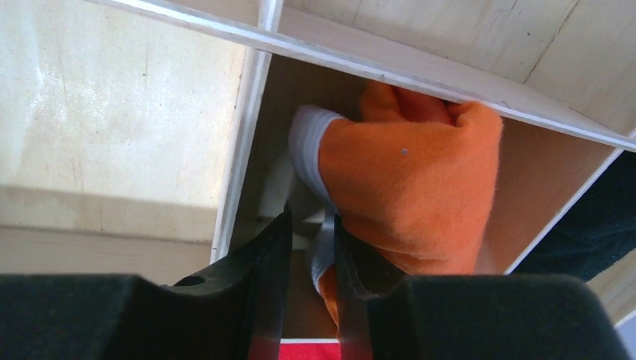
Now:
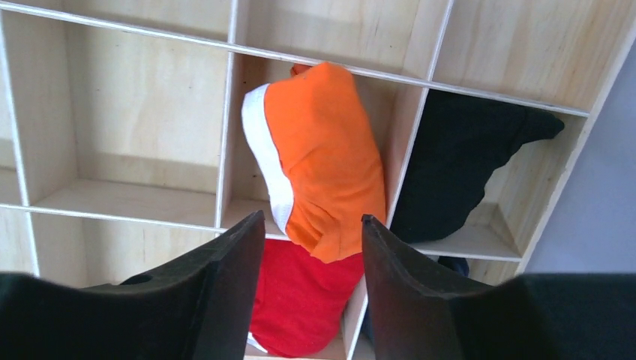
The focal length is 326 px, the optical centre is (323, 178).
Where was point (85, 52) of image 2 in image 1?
out of view
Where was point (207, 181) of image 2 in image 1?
[182, 225]
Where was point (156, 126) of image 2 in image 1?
[76, 140]
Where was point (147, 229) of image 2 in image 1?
hidden
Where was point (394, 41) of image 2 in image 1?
[536, 25]
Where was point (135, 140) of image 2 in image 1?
[34, 162]
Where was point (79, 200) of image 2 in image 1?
out of view
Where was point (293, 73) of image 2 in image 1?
[379, 89]
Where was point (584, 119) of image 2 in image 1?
out of view
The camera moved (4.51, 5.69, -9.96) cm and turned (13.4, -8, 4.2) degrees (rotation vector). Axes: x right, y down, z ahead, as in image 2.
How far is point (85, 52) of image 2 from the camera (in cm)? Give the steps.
In image 1: out of view, so can't triangulate
Depth by eye ~ 20.5 cm
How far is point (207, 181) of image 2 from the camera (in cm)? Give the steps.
In image 1: (182, 225)
Lens distortion: small
With the camera's turn undone = (182, 225) rotated by (-13.4, 8, -4.2) degrees = (233, 312)
Parallax in y = 312 - 181 = 131 px
Pixels from centre = 312 - 178 = 134 px
Depth = (focal length * move down - pixels from centre * move ahead) / parallax = (326 * 5.69 - 134 * (-9.96)) / 131 = (1854.94 - (-1334.64)) / 131 = 3189.58 / 131 = 24.3 cm
